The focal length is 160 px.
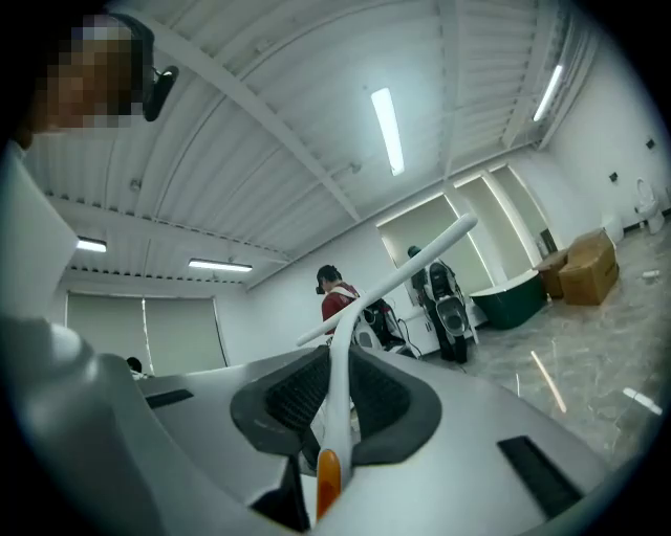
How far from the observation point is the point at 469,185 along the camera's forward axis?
2.448 m

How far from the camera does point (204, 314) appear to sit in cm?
318.4

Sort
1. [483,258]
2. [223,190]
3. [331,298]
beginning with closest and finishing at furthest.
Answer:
[331,298], [223,190], [483,258]

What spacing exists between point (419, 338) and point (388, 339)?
1.473 meters

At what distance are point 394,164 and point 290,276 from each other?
10.534 ft

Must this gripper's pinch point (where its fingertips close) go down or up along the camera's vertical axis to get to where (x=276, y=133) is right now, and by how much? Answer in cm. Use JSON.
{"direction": "up", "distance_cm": 125.4}

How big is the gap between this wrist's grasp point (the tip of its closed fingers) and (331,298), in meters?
0.915

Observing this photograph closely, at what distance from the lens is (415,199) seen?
9.453ft

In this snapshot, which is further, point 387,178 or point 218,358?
point 218,358

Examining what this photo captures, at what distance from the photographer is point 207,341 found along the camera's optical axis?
296.9 centimetres

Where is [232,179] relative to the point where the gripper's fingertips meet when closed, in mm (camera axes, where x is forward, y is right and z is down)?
(1382, -1211, -1095)

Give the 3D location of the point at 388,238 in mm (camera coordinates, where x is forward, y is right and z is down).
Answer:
(3058, 1025, -625)

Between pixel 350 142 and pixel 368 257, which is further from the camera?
pixel 368 257

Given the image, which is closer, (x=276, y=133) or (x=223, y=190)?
(x=276, y=133)

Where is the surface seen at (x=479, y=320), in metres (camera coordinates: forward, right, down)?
(2.056, 2.392, 0.872)

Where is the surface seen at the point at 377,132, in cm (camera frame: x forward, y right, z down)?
(153.4, 49.2, -166.6)

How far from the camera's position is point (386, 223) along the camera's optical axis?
122.43 inches

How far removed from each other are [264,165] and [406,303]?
3.041 meters

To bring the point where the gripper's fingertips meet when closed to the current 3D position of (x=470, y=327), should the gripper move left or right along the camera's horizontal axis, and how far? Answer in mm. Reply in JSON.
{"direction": "right", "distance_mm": 2000}

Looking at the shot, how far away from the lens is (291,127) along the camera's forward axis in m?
1.221

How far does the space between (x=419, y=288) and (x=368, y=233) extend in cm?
161.1

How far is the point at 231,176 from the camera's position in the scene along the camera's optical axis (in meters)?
1.448

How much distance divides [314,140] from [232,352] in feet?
15.293

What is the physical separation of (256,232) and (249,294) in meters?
2.623

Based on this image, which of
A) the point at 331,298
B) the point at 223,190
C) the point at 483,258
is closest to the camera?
the point at 331,298

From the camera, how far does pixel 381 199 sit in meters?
2.867

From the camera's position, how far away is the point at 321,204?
2.529 meters
